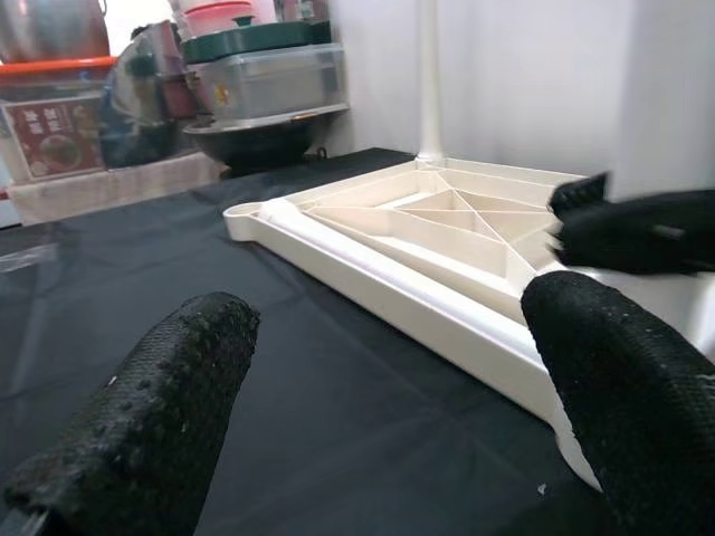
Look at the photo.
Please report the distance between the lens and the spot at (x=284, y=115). 41.2 inches, roughly.
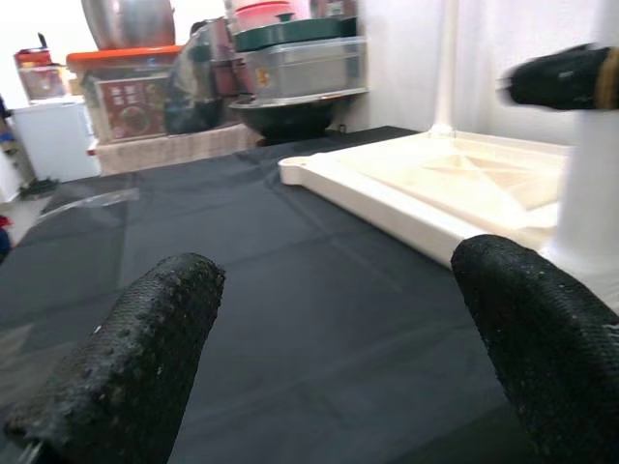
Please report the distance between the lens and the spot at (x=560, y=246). 10.2 inches, roughly.
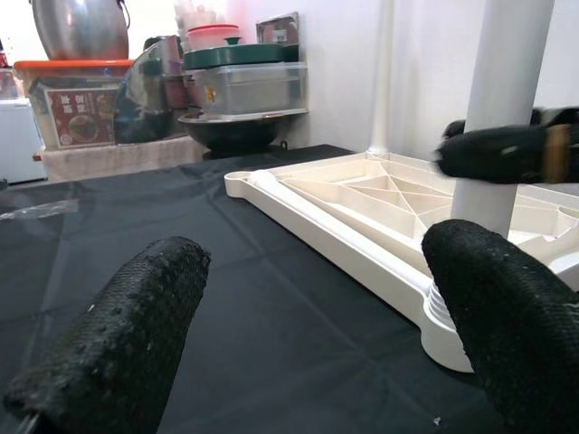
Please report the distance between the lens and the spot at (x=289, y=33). 45.1 inches, roughly.
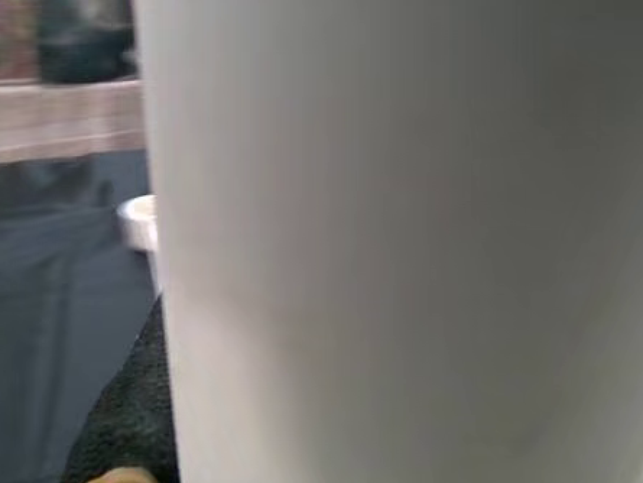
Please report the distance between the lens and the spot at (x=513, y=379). 2.2 inches, roughly.
